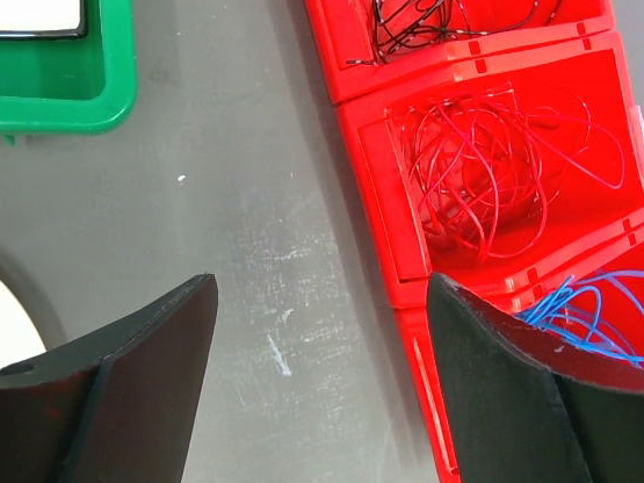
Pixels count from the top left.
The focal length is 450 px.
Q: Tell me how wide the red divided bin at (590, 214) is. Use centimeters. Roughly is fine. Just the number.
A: 12
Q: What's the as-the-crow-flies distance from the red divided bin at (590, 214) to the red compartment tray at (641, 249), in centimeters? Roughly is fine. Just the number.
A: 4
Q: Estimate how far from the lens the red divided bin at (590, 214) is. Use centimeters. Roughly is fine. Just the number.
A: 30
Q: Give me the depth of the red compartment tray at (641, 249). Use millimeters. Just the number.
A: 286
